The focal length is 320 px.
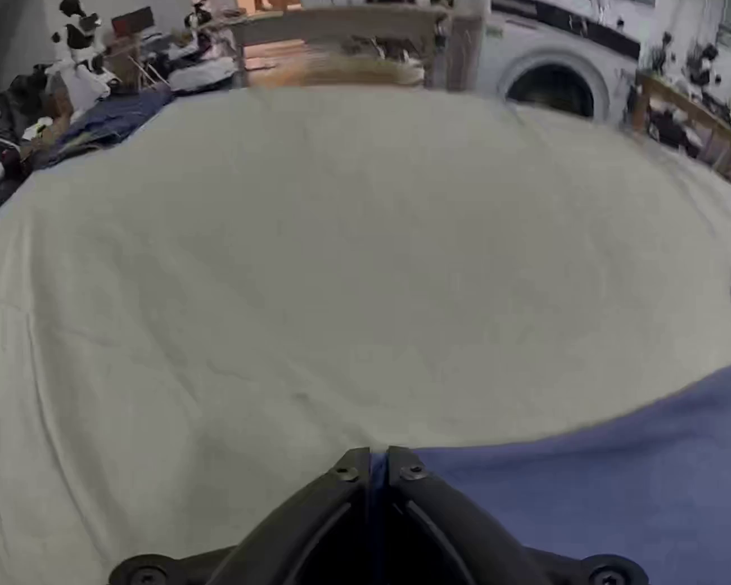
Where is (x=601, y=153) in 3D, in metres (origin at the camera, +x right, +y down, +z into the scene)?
(0.402, -0.246, 0.420)

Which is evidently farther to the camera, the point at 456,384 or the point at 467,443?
the point at 456,384

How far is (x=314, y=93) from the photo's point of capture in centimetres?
52.4

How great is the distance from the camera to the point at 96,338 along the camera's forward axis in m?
0.177

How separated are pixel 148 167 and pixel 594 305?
50.8 centimetres

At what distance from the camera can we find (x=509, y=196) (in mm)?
296

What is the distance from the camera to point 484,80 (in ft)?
2.765

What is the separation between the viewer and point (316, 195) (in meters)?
0.284

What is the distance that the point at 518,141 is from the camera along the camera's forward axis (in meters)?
0.400

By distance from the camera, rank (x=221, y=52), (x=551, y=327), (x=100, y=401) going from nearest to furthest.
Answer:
(x=100, y=401) → (x=551, y=327) → (x=221, y=52)

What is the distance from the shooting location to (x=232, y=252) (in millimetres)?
233

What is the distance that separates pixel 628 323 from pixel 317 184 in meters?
0.301

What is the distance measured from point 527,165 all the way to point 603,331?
0.814 ft

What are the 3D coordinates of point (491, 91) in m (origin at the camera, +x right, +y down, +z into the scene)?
(0.404, -0.665, 0.869)

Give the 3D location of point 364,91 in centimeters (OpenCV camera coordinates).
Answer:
(-0.3, -37.9, 53.2)

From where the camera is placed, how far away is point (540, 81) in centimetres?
81.7

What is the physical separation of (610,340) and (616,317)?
0.090ft

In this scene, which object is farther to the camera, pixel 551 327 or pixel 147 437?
pixel 551 327

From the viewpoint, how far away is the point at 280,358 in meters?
0.178

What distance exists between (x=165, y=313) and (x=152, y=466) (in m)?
0.103

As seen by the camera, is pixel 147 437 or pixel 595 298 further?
pixel 595 298

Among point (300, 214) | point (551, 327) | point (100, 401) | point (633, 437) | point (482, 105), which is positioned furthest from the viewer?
point (482, 105)

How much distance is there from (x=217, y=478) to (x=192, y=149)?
0.401m
